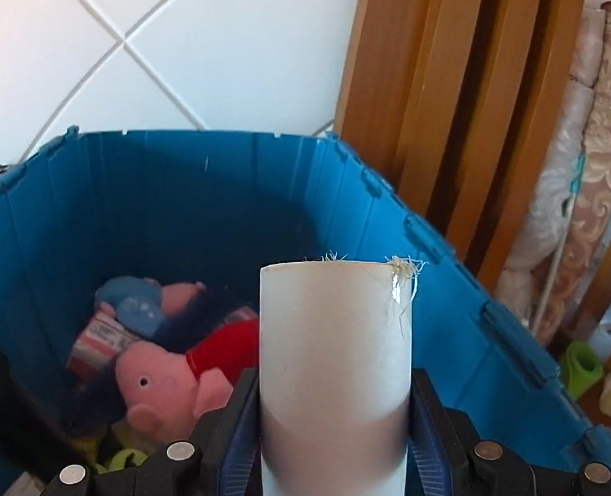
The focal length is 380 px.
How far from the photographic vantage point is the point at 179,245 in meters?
0.572

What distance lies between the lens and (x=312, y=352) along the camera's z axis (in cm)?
9.0

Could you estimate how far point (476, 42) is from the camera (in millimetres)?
600

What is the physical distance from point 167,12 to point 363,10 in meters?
0.356

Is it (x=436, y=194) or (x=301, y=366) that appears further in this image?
(x=436, y=194)

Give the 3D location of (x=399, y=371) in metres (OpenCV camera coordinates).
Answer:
(0.024, 0.032, 0.093)

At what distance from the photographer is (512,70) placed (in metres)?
0.605

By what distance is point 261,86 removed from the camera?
2.272 ft

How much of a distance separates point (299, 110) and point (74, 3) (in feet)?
1.725

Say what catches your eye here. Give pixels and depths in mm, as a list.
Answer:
- white cardboard tube (335, 412): 86 mm

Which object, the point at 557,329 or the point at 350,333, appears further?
the point at 557,329

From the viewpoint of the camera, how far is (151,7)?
0.562 meters

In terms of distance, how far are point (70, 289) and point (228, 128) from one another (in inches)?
17.27

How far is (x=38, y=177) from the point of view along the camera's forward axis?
344 millimetres

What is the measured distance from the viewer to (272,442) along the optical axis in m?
0.093

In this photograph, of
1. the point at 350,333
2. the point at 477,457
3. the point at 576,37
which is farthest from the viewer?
the point at 576,37

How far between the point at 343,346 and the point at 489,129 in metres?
0.725

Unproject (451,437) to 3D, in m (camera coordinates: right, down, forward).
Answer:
(0.034, 0.044, 0.076)
